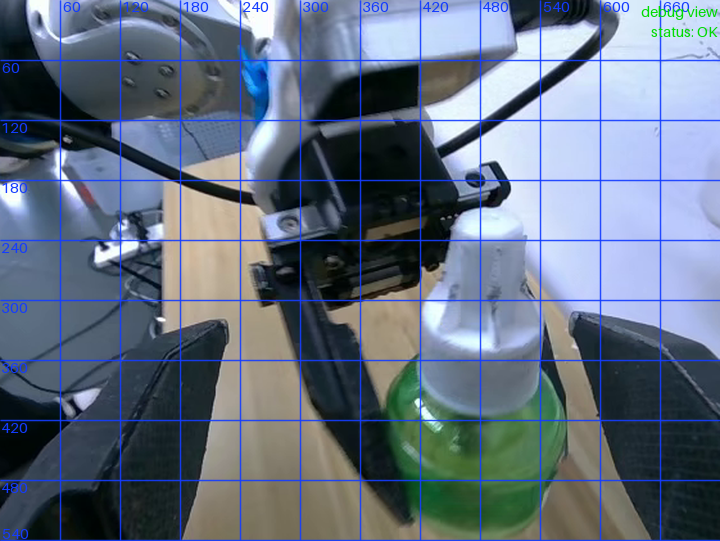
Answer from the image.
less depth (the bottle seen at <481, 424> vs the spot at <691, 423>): spot at <691, 423>
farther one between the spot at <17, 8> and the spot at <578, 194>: spot at <578, 194>
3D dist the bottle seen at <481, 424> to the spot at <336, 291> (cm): 6.9
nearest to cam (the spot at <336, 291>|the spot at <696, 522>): spot at <696, 522>
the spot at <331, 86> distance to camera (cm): 9.3
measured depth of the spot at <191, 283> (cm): 43.8
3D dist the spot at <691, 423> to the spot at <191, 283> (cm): 41.8
